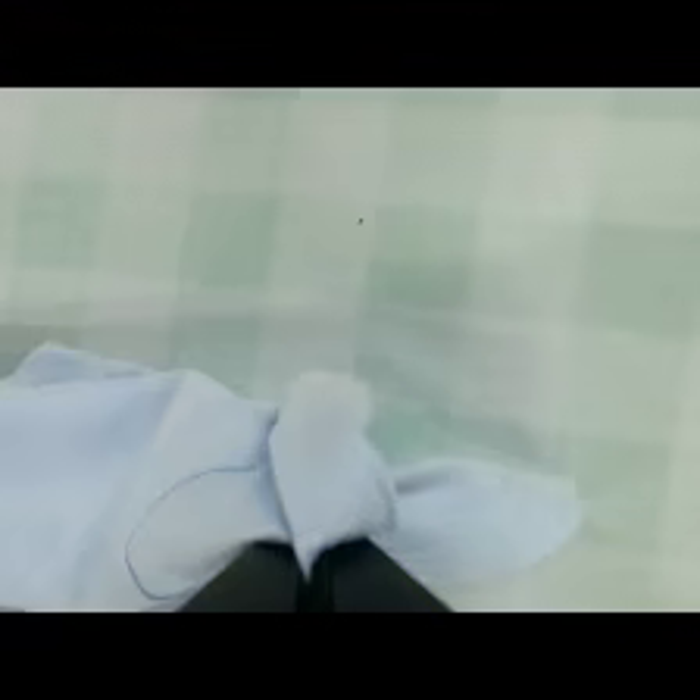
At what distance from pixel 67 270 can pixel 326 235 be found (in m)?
0.12

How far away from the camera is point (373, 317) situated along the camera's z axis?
0.935 ft

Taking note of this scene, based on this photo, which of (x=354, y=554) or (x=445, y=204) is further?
(x=445, y=204)

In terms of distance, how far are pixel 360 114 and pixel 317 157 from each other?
2.4 cm

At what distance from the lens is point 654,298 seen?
262 millimetres

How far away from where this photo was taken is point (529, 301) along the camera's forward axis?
0.27m

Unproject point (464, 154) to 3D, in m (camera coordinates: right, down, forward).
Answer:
(0.062, -0.091, 0.279)

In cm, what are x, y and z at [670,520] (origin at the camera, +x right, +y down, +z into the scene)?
(13.1, 4.7, 25.8)

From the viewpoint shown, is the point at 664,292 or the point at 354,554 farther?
the point at 664,292

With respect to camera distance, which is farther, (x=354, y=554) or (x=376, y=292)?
(x=376, y=292)

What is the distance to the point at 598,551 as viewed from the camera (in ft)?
0.86

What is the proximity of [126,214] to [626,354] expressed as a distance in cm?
21.0

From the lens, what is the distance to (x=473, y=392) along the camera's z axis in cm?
27.5

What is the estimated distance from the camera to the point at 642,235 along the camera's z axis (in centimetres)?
26.4

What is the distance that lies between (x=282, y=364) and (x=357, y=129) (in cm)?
9.9

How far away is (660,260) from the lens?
0.26 metres

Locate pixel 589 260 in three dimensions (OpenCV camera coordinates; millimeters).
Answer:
(107, -48, 268)

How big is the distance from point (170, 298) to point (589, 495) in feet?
0.60

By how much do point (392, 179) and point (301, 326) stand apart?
0.225ft

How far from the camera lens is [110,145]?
0.31m

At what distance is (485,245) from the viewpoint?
10.89 inches
